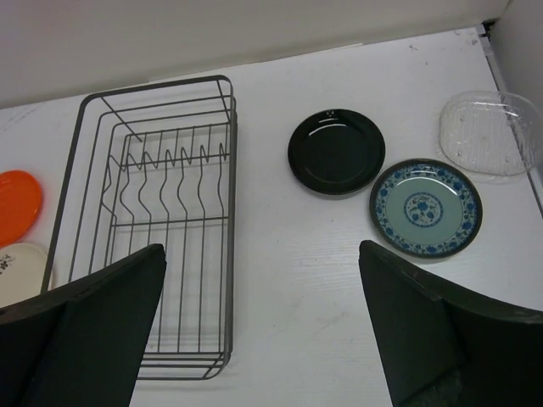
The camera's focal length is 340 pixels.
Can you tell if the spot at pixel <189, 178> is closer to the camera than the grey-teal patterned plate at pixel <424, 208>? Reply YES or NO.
NO
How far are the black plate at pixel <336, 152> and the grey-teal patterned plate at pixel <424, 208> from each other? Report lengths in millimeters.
158 millimeters
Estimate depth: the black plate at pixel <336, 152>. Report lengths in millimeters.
539 millimeters
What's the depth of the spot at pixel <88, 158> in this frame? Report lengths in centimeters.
62.7 centimeters
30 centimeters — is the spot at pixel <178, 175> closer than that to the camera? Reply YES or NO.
NO
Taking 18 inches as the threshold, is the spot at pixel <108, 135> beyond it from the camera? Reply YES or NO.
YES
